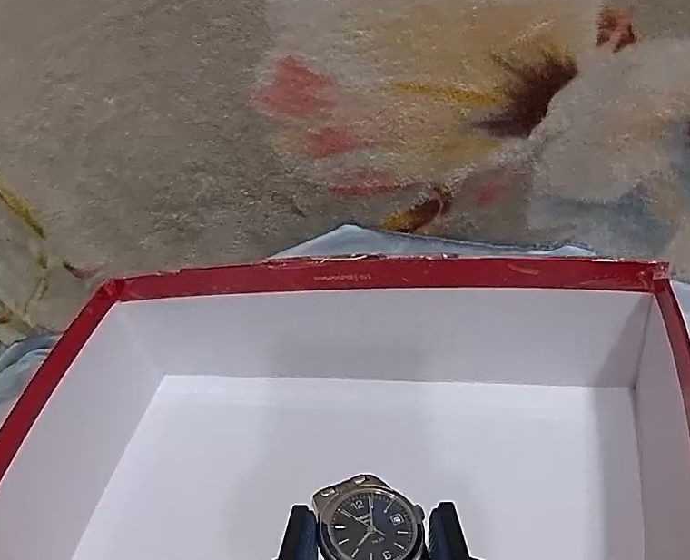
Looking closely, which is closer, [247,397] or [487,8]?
[487,8]

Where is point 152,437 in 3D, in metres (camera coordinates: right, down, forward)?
(-0.127, 0.099, 0.343)

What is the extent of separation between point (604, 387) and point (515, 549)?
0.111 meters

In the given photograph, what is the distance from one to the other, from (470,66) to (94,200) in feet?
0.848

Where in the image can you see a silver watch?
(372, 546)

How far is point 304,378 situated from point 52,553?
0.191 metres

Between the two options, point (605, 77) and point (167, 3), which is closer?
point (605, 77)

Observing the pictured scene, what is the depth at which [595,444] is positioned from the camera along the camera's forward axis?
264mm

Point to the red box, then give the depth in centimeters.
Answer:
(688, 392), 18.5 centimeters

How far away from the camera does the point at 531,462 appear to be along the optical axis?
10.47 inches

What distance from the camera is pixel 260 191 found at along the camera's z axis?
339mm

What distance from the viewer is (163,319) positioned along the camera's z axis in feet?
1.137

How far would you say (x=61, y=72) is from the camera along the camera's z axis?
0.294 metres

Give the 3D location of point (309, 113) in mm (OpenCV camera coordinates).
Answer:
(-19, -89, 290)

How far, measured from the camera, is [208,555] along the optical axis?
0.265 meters

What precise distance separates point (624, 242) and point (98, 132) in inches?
12.62

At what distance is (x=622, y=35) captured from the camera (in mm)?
218

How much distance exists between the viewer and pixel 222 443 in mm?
325

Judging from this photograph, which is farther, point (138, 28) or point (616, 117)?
point (138, 28)
